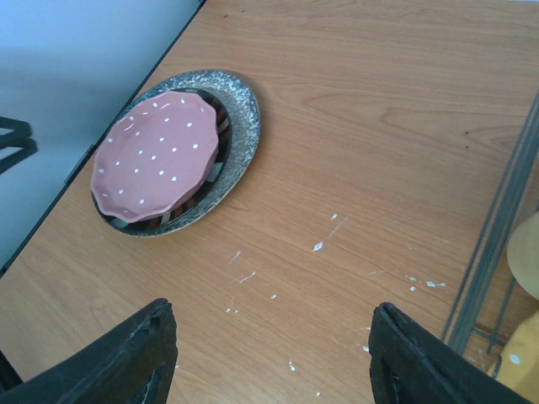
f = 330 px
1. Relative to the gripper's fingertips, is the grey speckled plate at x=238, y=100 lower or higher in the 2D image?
Higher.
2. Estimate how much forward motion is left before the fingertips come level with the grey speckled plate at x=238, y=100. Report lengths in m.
0.41 m.
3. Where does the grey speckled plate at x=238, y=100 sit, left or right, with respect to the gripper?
Left.
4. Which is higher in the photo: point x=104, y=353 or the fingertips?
The fingertips.
